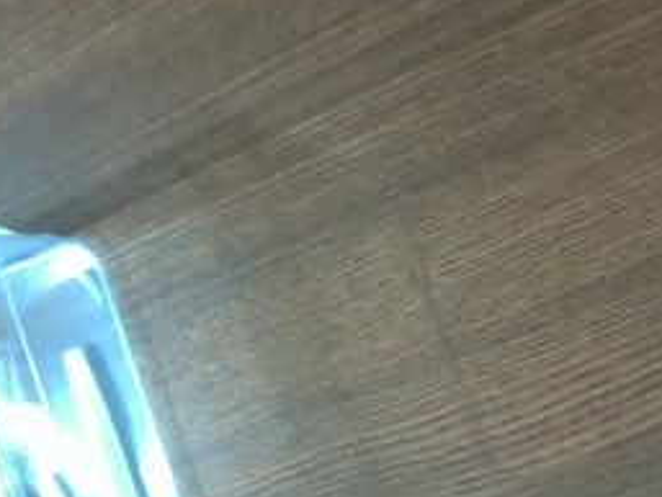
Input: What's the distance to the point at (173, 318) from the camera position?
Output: That's 12.7 inches.
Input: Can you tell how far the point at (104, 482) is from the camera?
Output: 13.0 inches from the camera.
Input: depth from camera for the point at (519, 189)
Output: Somewhere near 11.1 inches.
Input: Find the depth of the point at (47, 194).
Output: Somewhere near 13.3 inches.
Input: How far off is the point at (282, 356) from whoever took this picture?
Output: 12.2 inches.
